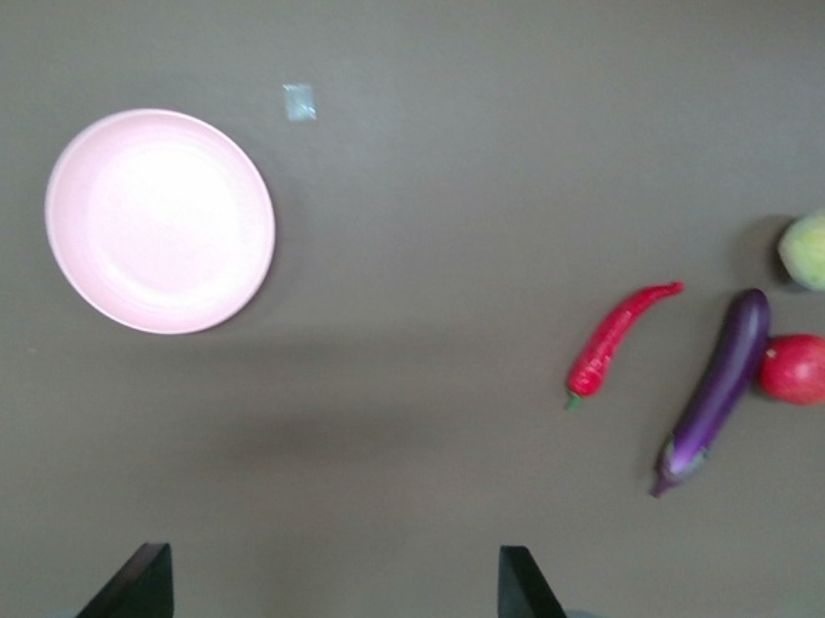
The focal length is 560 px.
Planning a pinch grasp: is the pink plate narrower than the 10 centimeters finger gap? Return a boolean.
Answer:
False
